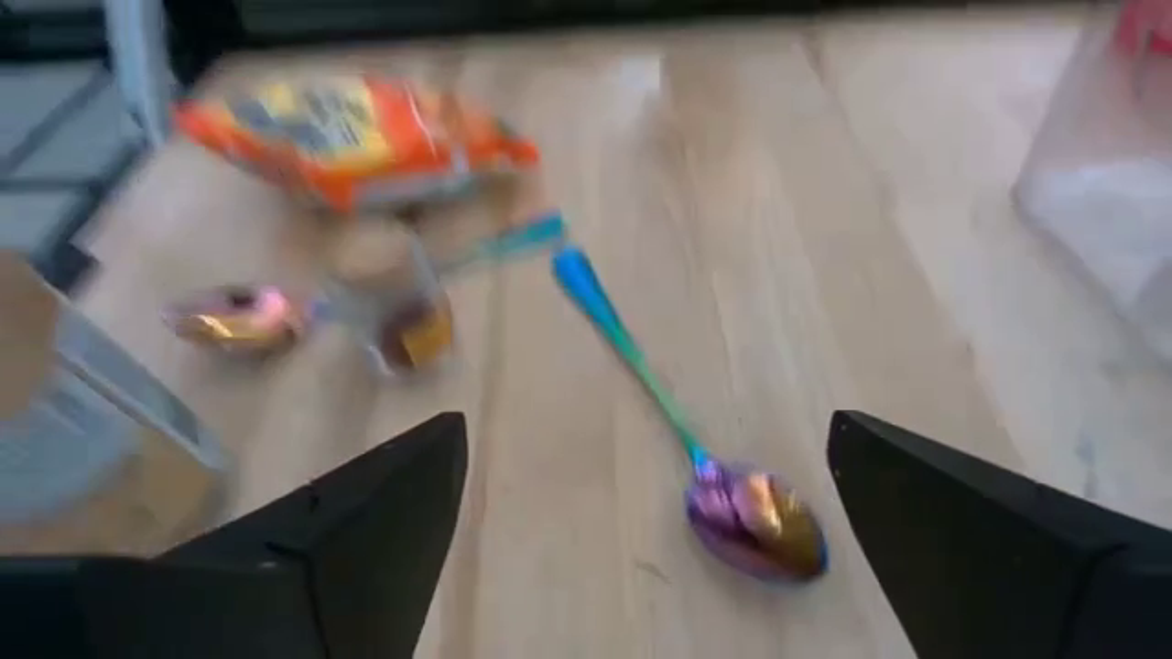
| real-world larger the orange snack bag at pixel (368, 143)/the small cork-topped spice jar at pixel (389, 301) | The orange snack bag |
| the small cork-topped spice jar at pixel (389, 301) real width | 3.8 centimetres |
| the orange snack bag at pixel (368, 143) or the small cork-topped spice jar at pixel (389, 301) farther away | The orange snack bag |
